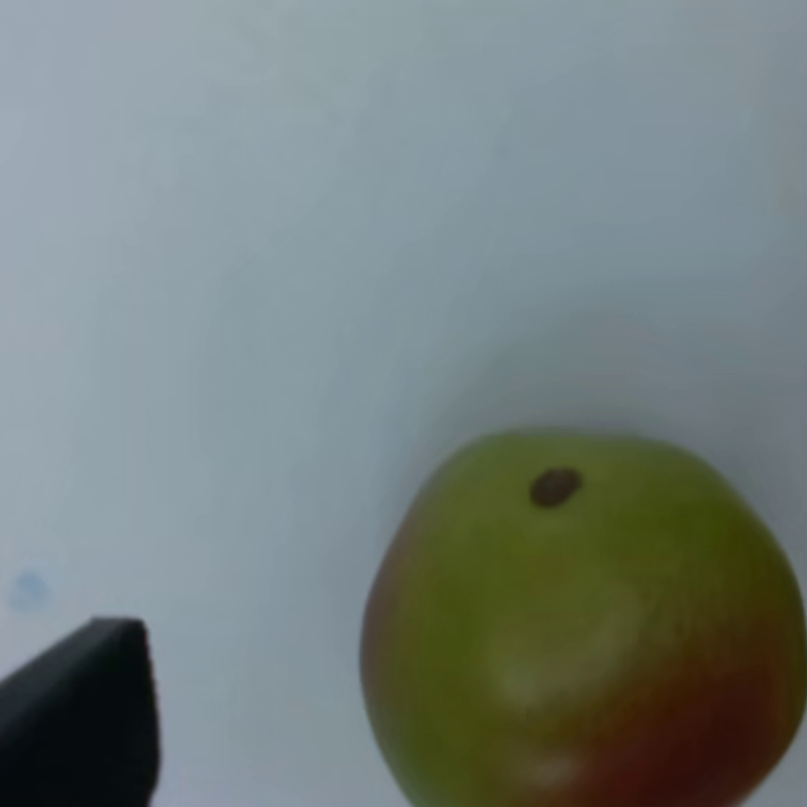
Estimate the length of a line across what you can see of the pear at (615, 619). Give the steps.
True size ≈ 6.9 cm
Edges: (365, 619), (804, 619)
Size in the image = 804 − 365 = 439 px
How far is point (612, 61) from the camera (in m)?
0.176
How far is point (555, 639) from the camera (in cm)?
14.0
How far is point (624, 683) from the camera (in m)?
0.139
